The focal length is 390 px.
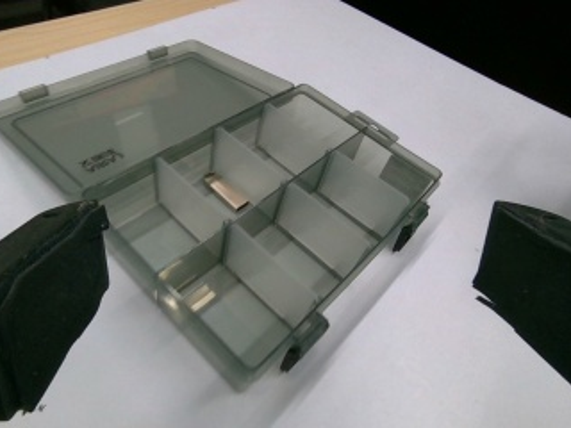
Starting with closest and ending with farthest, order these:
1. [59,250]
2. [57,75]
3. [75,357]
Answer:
[59,250]
[75,357]
[57,75]

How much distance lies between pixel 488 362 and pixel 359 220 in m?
0.12

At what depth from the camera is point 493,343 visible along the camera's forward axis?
0.803 feet

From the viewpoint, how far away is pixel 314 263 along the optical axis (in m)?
0.25

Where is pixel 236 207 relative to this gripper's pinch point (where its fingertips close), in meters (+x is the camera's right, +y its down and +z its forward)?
(-0.038, -0.006, 0.150)

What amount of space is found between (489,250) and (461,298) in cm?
18.8

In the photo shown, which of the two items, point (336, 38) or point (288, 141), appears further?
point (336, 38)

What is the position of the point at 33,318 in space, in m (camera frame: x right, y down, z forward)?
(-0.044, 0.018, 0.065)

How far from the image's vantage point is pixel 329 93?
389 millimetres

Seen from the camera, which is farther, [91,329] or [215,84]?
[215,84]

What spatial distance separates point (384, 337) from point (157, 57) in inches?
11.99

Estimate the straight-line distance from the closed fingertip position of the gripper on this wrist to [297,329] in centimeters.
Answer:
8.2

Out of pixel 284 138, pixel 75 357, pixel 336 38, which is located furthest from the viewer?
pixel 336 38

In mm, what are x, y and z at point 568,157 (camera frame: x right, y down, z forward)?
(290, -58, 408)

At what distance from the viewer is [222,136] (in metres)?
0.25

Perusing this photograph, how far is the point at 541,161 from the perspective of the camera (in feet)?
1.29

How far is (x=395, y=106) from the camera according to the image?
0.40 m

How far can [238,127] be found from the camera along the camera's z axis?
28.1cm

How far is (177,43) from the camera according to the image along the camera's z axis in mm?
368

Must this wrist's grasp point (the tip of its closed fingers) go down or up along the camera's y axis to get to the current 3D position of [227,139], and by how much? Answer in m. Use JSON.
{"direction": "up", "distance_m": 0.050}

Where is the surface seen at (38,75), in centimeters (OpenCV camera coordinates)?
(-20.5, -11.5, 30.9)

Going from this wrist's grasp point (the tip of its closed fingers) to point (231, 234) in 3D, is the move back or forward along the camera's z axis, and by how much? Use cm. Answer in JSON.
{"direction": "forward", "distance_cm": 9.8}

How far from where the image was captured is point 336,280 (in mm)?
246

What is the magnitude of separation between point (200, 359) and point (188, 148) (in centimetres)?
12.8

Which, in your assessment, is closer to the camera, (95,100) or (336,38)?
(95,100)

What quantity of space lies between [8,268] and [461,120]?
1.411ft

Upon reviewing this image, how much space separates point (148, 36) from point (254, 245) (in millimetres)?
296
